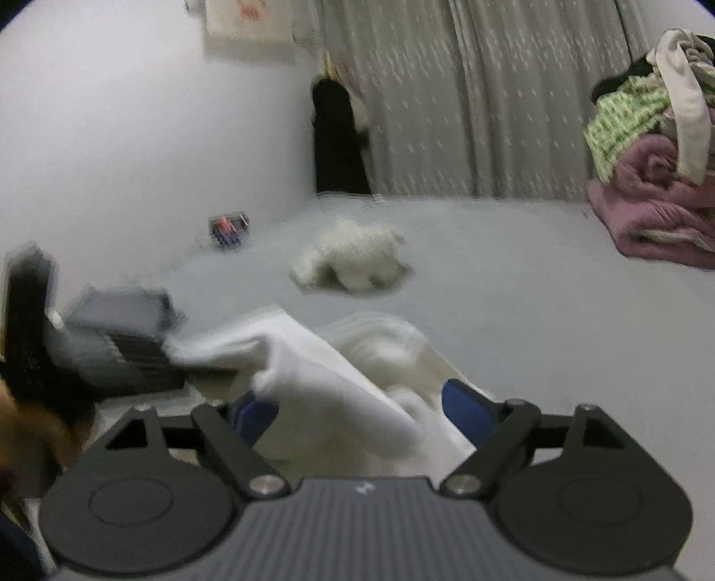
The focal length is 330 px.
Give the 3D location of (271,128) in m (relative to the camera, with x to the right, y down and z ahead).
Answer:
(-0.710, -1.366, 2.199)

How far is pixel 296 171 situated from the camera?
247.4 centimetres

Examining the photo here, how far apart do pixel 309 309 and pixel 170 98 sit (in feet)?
6.27

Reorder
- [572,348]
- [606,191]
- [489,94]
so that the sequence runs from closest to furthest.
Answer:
[572,348], [606,191], [489,94]

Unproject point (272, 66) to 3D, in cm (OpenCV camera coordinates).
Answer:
(-73.6, -192.5, 206.3)

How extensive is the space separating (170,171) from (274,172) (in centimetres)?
84.5

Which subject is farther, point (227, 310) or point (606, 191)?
point (606, 191)

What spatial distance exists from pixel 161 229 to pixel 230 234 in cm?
82.8

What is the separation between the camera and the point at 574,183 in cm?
188.1

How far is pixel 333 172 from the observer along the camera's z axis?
8.573 ft

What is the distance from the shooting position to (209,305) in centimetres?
68.3

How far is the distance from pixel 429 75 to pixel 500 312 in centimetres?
235.3

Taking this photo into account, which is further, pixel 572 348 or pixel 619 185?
pixel 619 185

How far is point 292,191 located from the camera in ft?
8.12

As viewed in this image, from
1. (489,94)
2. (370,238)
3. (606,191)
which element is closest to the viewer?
(370,238)

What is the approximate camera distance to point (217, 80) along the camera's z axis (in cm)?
171.4

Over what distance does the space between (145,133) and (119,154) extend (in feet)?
0.68

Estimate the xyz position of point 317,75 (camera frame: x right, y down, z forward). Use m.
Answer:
(-0.431, -2.093, 2.441)

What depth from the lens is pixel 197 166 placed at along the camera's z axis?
176.6cm

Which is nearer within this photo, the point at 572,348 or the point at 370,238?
the point at 572,348

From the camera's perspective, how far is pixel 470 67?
181.9 cm

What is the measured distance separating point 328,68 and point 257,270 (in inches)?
97.83

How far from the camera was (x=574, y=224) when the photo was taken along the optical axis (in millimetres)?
871
